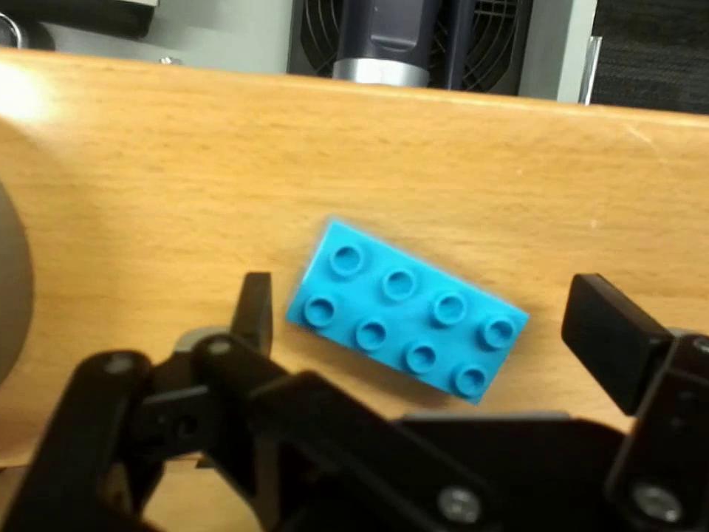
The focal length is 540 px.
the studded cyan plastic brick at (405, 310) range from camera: 6.5 in
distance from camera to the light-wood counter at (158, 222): 6.3 in
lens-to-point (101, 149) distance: 6.1 in
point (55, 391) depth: 6.6 in
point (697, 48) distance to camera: 47.1 in
